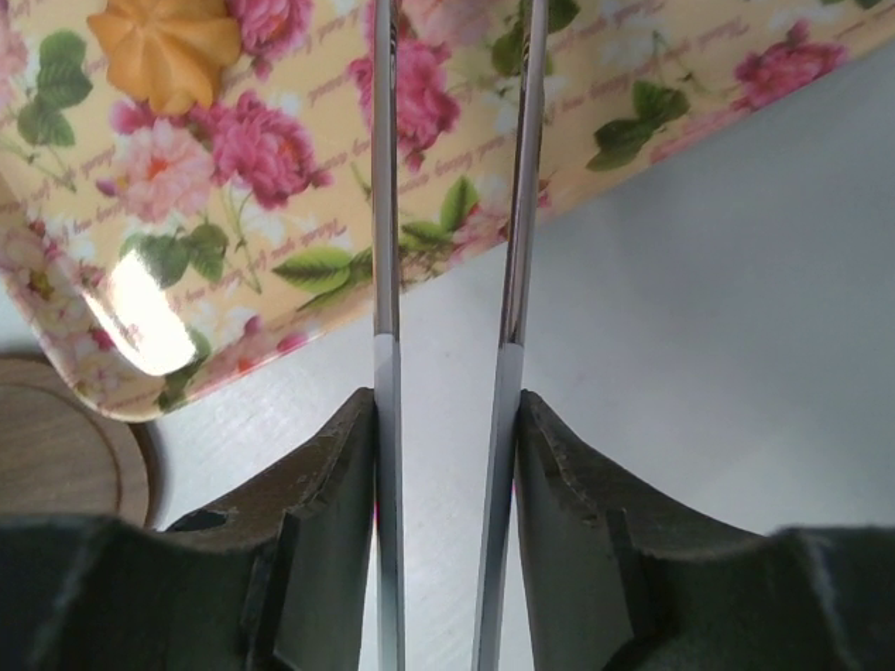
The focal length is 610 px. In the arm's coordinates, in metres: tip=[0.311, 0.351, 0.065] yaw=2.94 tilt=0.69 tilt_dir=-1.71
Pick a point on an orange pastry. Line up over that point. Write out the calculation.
Orange pastry: at (170, 38)
Going straight down, the gripper lands at: (458, 349)
Gap right in the picture: about -0.082 m
Gap up in the picture: about 0.093 m
Picture right, in the arm's axes = (cos(yaw), sin(yaw)) = (cos(2.94), sin(2.94)) = (-0.980, 0.200)
Picture up, in the arm's axes = (-sin(yaw), cos(yaw)) = (-0.200, -0.980)
Move = gap right * picture right + gap up * picture up = -0.082 * (-0.980, 0.200) + 0.093 * (-0.200, -0.980) = (0.062, -0.108) m
Goal = tip + move = (0.311, 0.351) + (0.062, -0.108) = (0.373, 0.243) m
Distance to move = sqrt(0.062^2 + (-0.108)^2) = 0.125 m
Already lined up (within 0.02 m)? 0.125 >= 0.02, so no
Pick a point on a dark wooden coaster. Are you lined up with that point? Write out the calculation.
Dark wooden coaster: at (11, 451)
Going straight down, the gripper lands at: (458, 349)
Gap right in the picture: about -0.157 m
Gap up in the picture: about -0.037 m
Picture right, in the arm's axes = (cos(yaw), sin(yaw)) = (cos(2.94), sin(2.94)) = (-0.980, 0.200)
Picture up, in the arm's axes = (-sin(yaw), cos(yaw)) = (-0.200, -0.980)
Move = gap right * picture right + gap up * picture up = -0.157 * (-0.980, 0.200) + (-0.037) * (-0.200, -0.980) = (0.161, 0.005) m
Goal = tip + move = (0.311, 0.351) + (0.161, 0.005) = (0.472, 0.356) m
Distance to move = sqrt(0.161^2 + 0.005^2) = 0.161 m
Lined up (within 0.02 m)? 0.161 >= 0.02, so no
